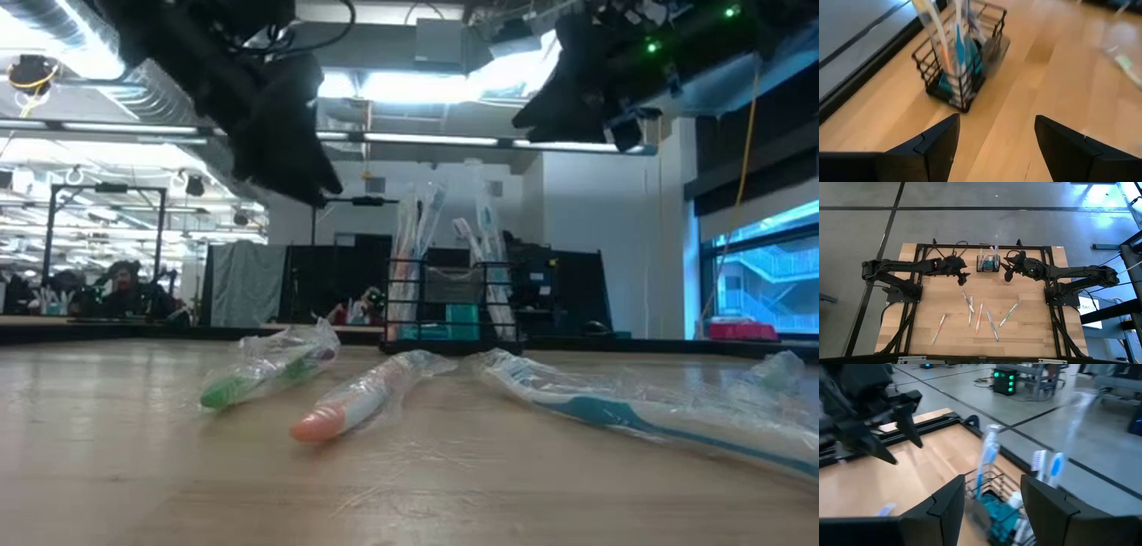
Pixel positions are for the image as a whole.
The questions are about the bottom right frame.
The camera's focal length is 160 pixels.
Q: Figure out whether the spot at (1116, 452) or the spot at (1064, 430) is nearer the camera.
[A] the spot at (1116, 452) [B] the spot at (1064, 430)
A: [A] the spot at (1116, 452)
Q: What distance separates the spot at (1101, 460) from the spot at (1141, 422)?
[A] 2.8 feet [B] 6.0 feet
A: [A] 2.8 feet
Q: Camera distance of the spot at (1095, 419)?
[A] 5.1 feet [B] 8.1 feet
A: [B] 8.1 feet
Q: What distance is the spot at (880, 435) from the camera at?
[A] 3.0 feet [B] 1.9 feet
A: [B] 1.9 feet
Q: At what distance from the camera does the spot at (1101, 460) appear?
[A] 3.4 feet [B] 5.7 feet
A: [B] 5.7 feet
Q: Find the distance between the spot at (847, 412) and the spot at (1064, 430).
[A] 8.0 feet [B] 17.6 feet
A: [A] 8.0 feet
